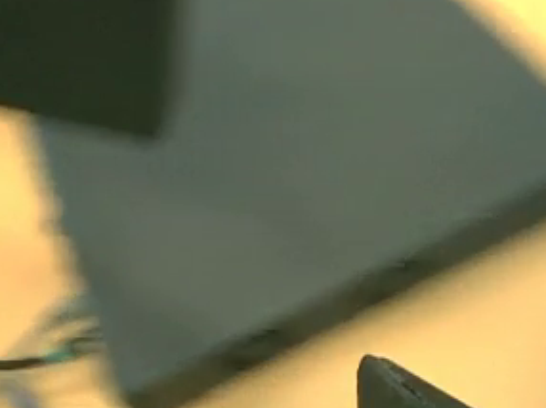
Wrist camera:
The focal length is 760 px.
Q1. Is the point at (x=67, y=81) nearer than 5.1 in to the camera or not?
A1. Nope

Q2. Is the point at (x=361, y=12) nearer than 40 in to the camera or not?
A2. Yep

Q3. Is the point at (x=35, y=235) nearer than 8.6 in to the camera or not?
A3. Nope

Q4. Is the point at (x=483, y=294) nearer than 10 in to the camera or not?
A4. Nope

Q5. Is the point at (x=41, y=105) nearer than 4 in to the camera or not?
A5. Nope

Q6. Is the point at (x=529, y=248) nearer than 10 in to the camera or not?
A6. Nope

